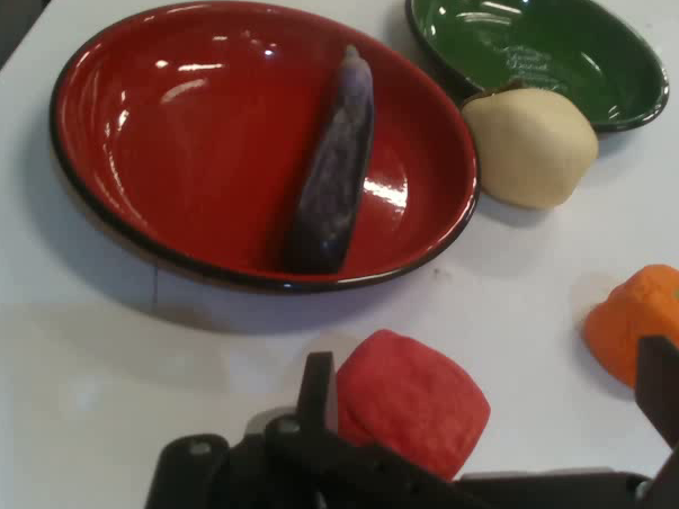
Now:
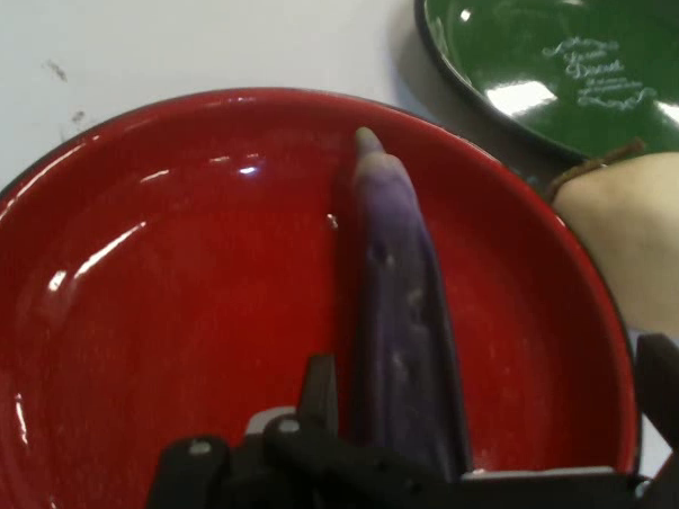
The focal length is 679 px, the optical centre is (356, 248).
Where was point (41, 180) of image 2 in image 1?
[147, 18]
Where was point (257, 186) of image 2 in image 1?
[276, 63]
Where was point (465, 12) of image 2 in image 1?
[442, 9]
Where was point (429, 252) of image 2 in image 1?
[371, 109]
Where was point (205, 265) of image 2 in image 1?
[231, 99]
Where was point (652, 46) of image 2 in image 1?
[574, 63]
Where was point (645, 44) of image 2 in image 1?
[569, 61]
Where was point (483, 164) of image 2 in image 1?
[421, 79]
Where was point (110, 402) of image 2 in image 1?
[160, 146]
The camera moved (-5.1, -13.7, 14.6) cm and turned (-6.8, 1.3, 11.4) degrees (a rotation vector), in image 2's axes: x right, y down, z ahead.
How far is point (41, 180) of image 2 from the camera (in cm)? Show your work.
In image 1: (147, 18)
Lens distortion: small
With the camera's turn undone = (147, 18) rotated by (6.8, -1.3, -11.4) degrees = (68, -27)
Shift in y = -27 - 180 = -207 px
Pixels from centre = -27 - 248 = -275 px
Depth = (focal length · move down - pixels from centre · move ahead) / shift = (679 · (-13.7) - (-275) · 14.6) / (-207) = (-9302.3 - (-4015)) / (-207) = -5287.3 / (-207) = 25.5 cm
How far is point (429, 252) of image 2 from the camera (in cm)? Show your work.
In image 1: (371, 109)
Lens distortion: small
With the camera's turn undone = (371, 109) rotated by (6.8, -1.3, -11.4) degrees = (319, 24)
Shift in y = 24 - 252 = -228 px
Pixels from centre = 24 - 248 = -224 px
Depth = (focal length · move down - pixels from centre · move ahead) / shift = (679 · (-13.7) - (-224) · 14.6) / (-228) = (-9302.3 - (-3270.4)) / (-228) = -6031.9 / (-228) = 26.5 cm
